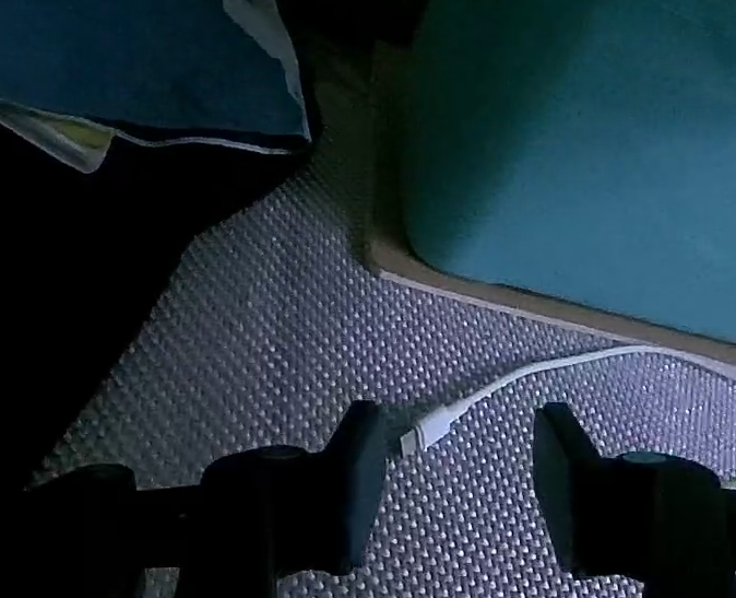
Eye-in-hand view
Say which is more distant from the camera: the spot at (x=483, y=479) or the spot at (x=561, y=300). Reply in plain English.

When the spot at (x=483, y=479) and the spot at (x=561, y=300) are compared by camera distance, the farther is the spot at (x=561, y=300).

Say which is more distant from the camera: the spot at (x=508, y=532) or the spot at (x=574, y=230). Reply in plain English.

When the spot at (x=508, y=532) and the spot at (x=574, y=230) are compared by camera distance, the farther is the spot at (x=574, y=230).

Estimate the camera's range to the spot at (x=687, y=276). I need it in centimeters. Reply in plain English.

The estimated depth of the spot at (x=687, y=276) from the camera is 30.9 cm.

Measure the spot at (x=508, y=532) to the spot at (x=483, y=479), straight line. I need it in centimeters. Reply in plain English.

A string stretched from the spot at (x=508, y=532) to the spot at (x=483, y=479) would measure 1.9 cm.

Depth of the spot at (x=242, y=224) from the viewer, in centimeters? Reply in plain English.

In camera coordinates, the spot at (x=242, y=224) has a depth of 29.2 cm.

What's the spatial distance between the spot at (x=561, y=300) and the spot at (x=239, y=136), in centimeters? Reply in plain English.

The distance from the spot at (x=561, y=300) to the spot at (x=239, y=136) is 14.2 cm.

